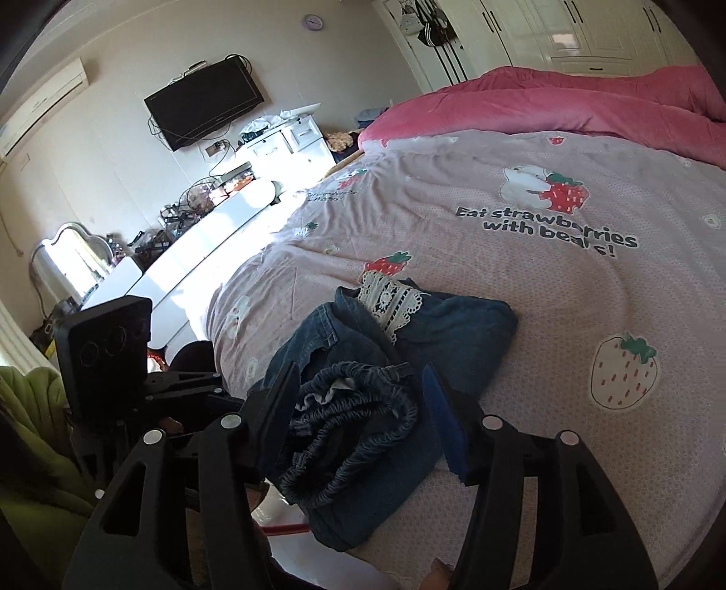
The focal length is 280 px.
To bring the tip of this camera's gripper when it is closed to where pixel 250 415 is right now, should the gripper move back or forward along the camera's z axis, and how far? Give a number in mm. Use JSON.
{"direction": "back", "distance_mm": 48}

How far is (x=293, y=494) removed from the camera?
160mm

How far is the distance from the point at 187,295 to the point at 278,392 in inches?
60.63

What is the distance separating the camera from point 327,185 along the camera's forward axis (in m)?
0.83

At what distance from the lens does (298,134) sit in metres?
1.60

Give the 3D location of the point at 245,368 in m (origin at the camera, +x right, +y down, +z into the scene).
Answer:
(-0.160, 0.096, 0.354)

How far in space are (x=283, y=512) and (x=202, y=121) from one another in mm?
2106

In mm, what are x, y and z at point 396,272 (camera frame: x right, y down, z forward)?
(45, -33, 343)

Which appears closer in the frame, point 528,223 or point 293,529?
point 528,223

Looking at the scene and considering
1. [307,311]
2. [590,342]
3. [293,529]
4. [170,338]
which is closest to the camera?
[590,342]

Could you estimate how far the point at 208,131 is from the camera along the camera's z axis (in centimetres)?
140.1

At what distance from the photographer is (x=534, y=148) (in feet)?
1.35

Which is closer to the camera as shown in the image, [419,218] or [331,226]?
[419,218]

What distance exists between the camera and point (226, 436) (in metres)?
0.07

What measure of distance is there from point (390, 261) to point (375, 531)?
311 millimetres

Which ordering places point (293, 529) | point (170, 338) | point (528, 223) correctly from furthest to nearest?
point (170, 338), point (293, 529), point (528, 223)

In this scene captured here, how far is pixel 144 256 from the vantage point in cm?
122.7

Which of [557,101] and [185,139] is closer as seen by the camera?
[557,101]

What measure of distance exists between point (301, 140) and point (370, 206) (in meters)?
1.46

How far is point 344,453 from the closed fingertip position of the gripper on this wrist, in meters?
0.08

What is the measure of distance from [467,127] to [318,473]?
0.81 meters

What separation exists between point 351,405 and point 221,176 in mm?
1795

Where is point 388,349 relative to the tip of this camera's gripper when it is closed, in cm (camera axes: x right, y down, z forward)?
(2.0, 0.3, 8.5)

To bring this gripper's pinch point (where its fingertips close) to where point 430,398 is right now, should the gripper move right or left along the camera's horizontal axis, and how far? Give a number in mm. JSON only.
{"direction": "right", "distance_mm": 27}

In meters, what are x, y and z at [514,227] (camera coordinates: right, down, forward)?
(0.188, -0.088, 0.294)

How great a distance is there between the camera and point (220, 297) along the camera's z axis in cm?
53.8

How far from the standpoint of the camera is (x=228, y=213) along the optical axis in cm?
142.7
